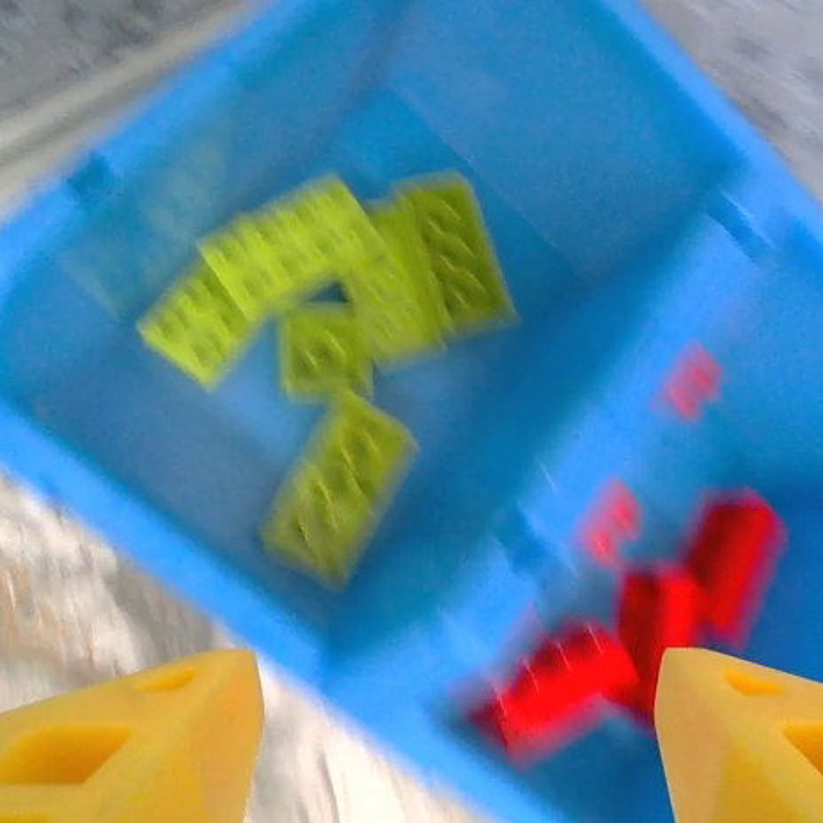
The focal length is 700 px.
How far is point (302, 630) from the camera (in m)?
0.220
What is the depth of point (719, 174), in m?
0.249
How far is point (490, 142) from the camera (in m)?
0.299
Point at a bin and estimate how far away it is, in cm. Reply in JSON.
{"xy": [547, 178], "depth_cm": 29.6}
